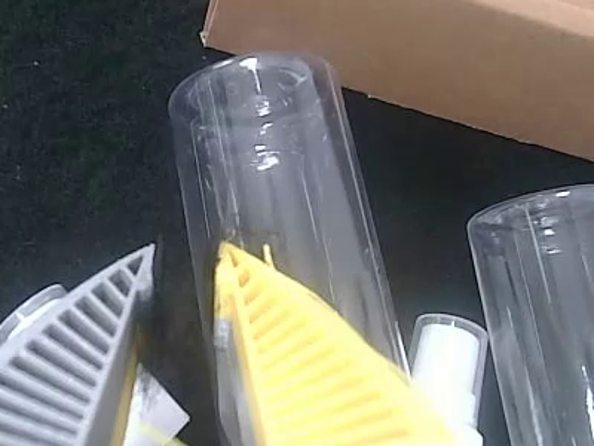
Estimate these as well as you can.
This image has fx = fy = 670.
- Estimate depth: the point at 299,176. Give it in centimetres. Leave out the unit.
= 15.1
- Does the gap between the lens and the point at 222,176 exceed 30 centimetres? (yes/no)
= No.
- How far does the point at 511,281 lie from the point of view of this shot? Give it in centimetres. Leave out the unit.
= 17.0
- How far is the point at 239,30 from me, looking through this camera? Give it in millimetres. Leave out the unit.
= 173
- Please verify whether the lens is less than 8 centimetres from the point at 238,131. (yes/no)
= No.
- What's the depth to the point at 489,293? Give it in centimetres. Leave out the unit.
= 17.6
